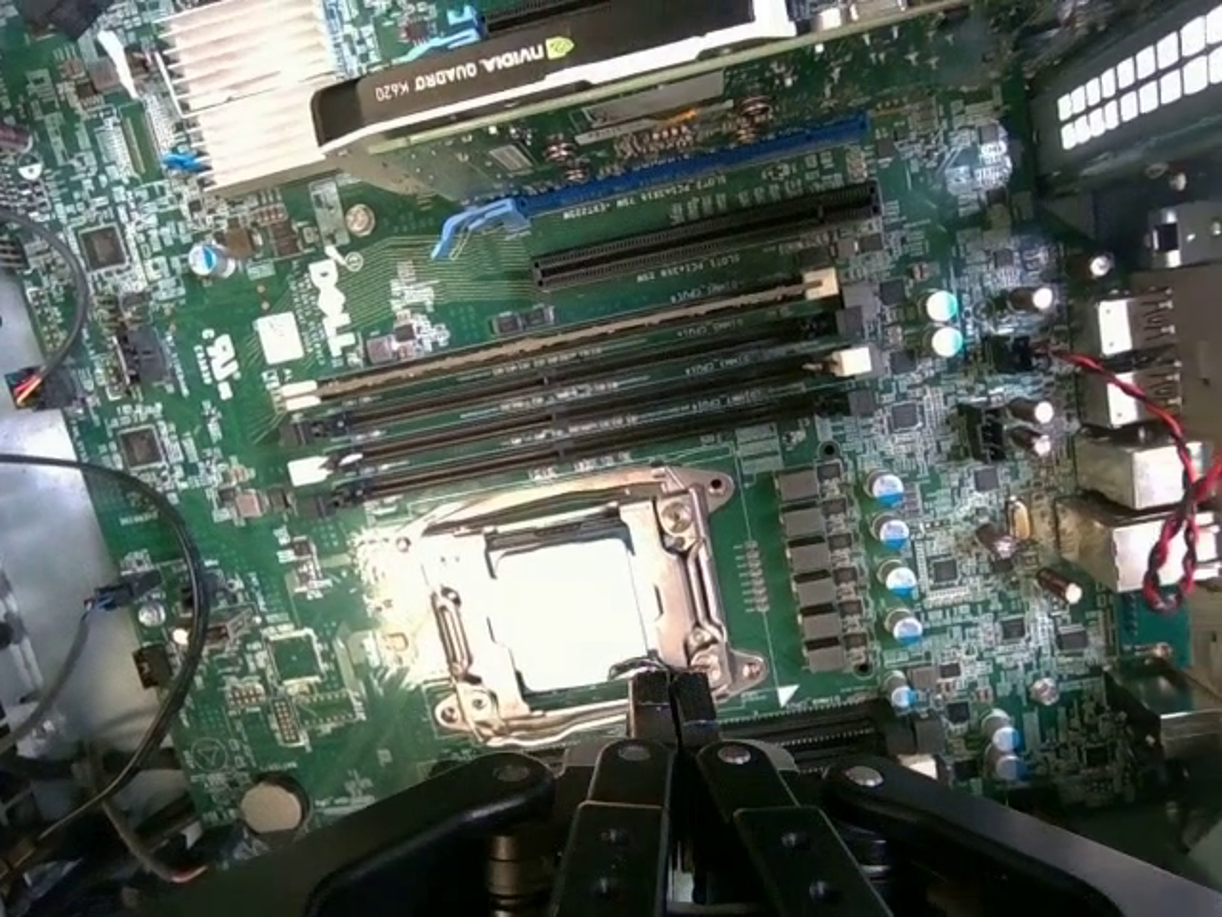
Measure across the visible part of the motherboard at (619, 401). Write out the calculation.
Real size ≈ 28.9 cm
Endpoints: (67, 416), (1069, 390)
Apparent size = sqrt((1069 - 67)^2 + (416 - 390)^2) = 1002 px
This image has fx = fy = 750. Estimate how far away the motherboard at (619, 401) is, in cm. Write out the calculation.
Distance = focal length * real size / apparent size = 750 * 28.9 / 1002 = 21.6 cm
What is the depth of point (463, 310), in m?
0.210
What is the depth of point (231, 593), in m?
0.234
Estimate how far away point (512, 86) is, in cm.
13.1
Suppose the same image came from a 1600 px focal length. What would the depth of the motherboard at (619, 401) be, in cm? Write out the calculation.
Distance = focal length * real size / apparent size = 1600 * 28.9 / 1002 = 46.1 cm
